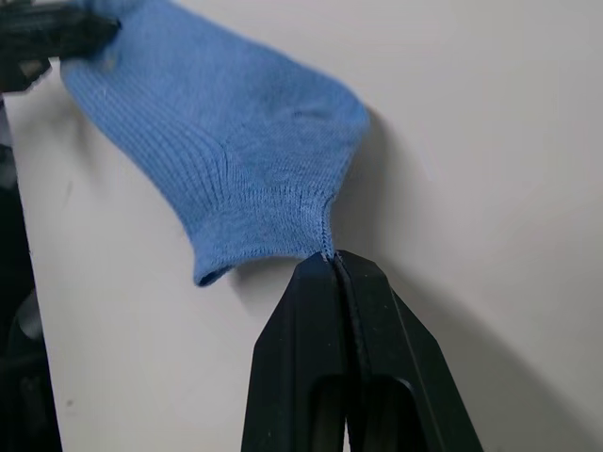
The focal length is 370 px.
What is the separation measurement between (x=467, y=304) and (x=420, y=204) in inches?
1.39

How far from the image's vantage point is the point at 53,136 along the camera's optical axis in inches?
10.65

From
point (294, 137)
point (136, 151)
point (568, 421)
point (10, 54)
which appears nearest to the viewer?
point (568, 421)

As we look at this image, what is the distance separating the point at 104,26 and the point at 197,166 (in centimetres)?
13.9

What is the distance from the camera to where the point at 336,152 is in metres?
0.126

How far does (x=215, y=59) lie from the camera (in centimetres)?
17.6

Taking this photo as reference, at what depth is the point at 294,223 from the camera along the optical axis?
11.5cm

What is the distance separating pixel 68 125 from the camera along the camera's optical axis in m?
0.265

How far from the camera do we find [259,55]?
16.1 centimetres

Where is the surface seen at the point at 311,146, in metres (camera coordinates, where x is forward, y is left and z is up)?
(0.131, -0.004, 0.028)

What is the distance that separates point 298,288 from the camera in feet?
0.236

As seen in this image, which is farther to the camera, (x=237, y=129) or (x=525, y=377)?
(x=237, y=129)

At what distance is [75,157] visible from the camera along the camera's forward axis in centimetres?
24.5

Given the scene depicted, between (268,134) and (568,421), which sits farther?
(268,134)

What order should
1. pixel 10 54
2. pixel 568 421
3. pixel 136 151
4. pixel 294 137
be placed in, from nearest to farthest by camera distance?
pixel 568 421, pixel 294 137, pixel 136 151, pixel 10 54

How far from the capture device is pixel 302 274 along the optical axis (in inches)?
2.99

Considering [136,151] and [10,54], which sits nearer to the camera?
[136,151]

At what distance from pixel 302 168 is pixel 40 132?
0.262 meters

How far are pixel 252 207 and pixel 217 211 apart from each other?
0.051 ft

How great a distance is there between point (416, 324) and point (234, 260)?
67 millimetres

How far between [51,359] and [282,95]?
0.604 ft

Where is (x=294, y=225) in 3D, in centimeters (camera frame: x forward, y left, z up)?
(11.5, 0.2, 0.0)

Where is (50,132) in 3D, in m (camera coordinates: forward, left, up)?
(0.275, 0.190, 0.071)
